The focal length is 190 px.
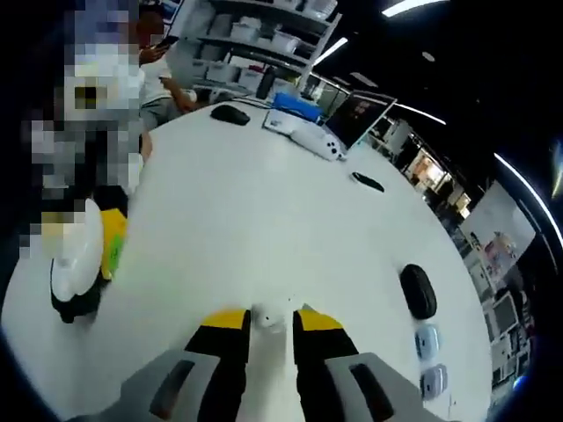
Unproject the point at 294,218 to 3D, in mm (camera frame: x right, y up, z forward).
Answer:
(23, 4, 221)

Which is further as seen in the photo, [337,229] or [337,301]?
[337,229]

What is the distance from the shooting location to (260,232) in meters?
0.18

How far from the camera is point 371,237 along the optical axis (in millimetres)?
263

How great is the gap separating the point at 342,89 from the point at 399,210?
20.163 ft

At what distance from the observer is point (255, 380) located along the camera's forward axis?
0.291 feet

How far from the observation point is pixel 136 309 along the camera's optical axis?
0.09 m

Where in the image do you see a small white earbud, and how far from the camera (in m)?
[266, 317], 0.122 m

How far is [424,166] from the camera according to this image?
3926mm

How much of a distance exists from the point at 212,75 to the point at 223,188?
203.7cm

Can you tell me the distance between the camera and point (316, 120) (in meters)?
0.88

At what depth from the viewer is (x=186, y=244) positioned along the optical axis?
143mm

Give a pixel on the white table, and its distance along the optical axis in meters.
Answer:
[264, 220], 0.200 meters

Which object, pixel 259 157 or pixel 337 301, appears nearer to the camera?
pixel 337 301

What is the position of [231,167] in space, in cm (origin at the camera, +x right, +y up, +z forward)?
(-6.1, 7.8, 25.1)

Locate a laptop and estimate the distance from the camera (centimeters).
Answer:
[352,119], 51.0 centimeters

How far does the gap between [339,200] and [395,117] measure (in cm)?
613.6

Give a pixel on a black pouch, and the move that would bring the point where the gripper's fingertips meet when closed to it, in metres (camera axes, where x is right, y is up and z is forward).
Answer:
(418,290), offset (0.182, -0.037, 0.056)

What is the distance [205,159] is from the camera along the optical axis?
242 millimetres

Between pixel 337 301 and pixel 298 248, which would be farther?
pixel 298 248

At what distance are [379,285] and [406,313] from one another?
2.44 inches
